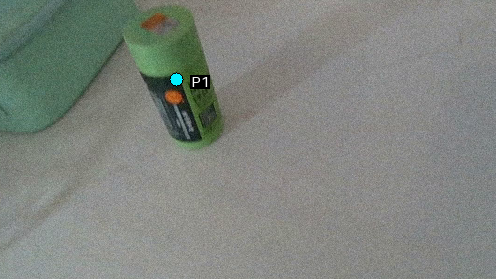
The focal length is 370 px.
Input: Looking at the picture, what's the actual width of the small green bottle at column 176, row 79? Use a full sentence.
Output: The span of the small green bottle at column 176, row 79 from edge to edge is 4.7 centimeters.
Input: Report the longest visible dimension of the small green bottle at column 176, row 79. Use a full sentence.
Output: Taking its longest dimension, the small green bottle at column 176, row 79 measures about 11.4 centimeters.
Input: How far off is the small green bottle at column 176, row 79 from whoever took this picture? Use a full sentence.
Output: The camera is separated from the small green bottle at column 176, row 79 by 26.0 centimeters.
